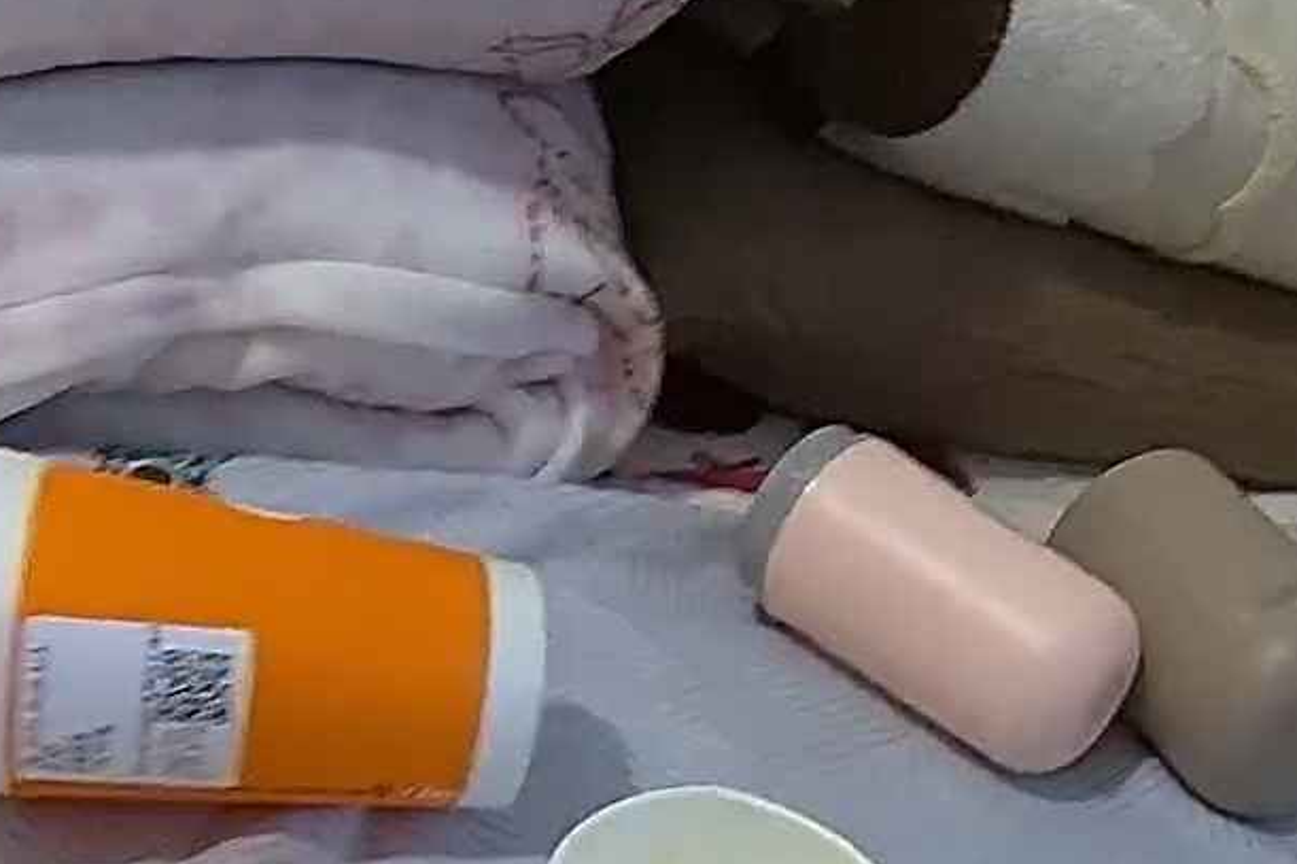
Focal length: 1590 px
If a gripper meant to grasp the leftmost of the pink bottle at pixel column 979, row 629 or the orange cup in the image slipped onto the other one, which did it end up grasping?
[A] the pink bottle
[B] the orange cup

A

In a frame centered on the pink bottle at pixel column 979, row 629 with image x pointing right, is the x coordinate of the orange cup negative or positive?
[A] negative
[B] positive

A

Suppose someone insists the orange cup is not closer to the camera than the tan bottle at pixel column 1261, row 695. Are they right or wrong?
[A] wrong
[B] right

A

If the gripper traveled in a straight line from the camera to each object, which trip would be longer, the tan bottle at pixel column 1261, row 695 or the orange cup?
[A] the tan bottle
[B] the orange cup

A

